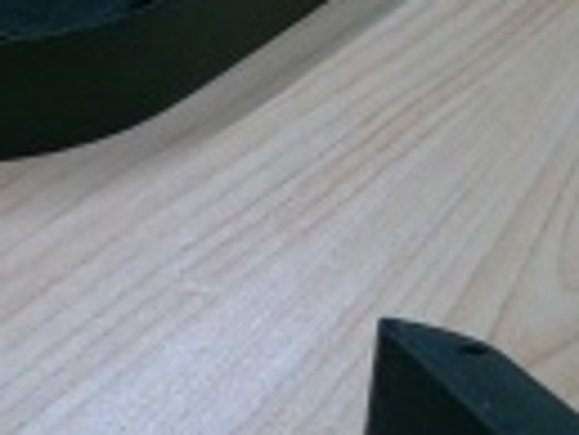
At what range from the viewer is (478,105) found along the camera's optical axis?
9.87 inches

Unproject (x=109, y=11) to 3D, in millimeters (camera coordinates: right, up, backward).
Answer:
(-41, 47, -227)

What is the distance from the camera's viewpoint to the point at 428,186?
0.23m

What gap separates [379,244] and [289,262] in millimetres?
20

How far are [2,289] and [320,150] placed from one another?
8.2cm

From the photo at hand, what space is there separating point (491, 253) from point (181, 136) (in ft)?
0.23

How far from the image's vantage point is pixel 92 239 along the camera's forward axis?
20.1cm

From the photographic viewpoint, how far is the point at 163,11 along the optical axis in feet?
0.71

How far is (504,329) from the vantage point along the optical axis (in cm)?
19.9

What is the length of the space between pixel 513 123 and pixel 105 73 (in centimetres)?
9.6

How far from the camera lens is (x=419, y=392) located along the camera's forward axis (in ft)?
0.31

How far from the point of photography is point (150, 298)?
191 mm

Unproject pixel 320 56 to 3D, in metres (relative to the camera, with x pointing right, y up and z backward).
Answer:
(0.006, 0.040, -0.258)

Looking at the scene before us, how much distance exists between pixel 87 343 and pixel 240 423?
0.108 feet

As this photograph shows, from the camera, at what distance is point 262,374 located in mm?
182

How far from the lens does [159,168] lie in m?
0.22

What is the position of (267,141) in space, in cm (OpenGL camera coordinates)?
(-0.6, 1.7, -23.1)

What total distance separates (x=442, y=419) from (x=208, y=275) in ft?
0.36
